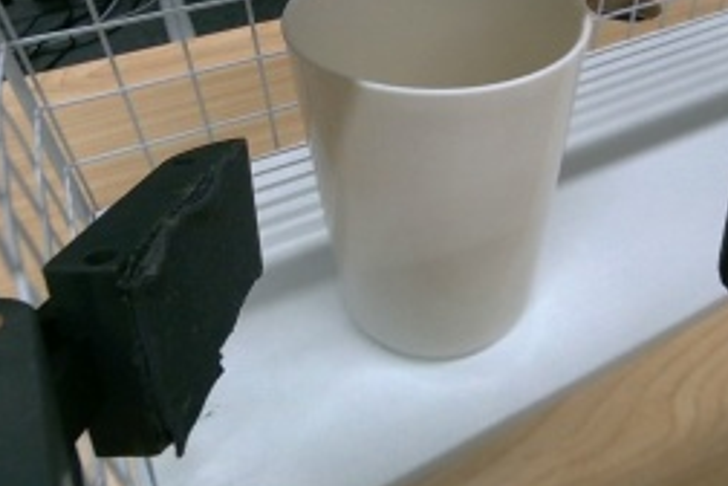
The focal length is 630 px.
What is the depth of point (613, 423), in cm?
20.1
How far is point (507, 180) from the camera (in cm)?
15.0
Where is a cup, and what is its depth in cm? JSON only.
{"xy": [437, 36], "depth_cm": 18.8}
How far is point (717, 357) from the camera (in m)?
0.221
